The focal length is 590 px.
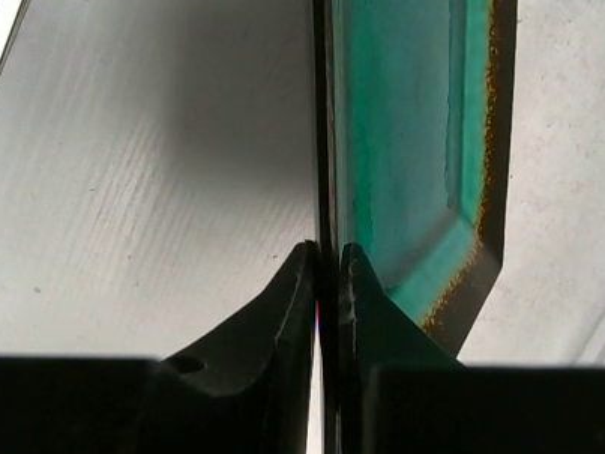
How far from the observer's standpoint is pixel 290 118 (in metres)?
0.265

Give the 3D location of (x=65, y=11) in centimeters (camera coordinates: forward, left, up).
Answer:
(21.9, 8.7, 8.0)

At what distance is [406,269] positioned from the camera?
0.207 metres

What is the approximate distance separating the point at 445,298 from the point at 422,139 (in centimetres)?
6.7

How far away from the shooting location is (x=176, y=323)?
28.5 cm

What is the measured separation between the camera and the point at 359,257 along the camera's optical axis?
130 millimetres

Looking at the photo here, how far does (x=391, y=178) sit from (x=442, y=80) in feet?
0.184

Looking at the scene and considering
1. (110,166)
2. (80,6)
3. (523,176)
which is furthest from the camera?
(523,176)

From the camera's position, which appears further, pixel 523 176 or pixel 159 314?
pixel 523 176

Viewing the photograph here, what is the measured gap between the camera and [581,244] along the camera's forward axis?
363 millimetres

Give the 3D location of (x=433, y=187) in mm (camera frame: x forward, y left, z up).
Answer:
(223, -50, 15)

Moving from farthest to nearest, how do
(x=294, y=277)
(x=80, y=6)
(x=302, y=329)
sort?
(x=80, y=6), (x=294, y=277), (x=302, y=329)

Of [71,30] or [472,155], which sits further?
[472,155]

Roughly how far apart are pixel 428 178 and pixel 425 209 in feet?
0.039

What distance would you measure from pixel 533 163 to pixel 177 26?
0.681ft

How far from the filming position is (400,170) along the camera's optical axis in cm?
19.6

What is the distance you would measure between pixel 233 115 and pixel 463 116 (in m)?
0.099

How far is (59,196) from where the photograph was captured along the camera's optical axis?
245 millimetres

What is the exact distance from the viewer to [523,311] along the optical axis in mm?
367

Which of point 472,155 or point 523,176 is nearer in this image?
point 472,155

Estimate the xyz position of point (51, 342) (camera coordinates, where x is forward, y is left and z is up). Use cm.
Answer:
(26.7, 10.8, -4.9)

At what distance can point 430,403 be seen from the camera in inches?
1.27

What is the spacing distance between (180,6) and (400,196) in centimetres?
11.7
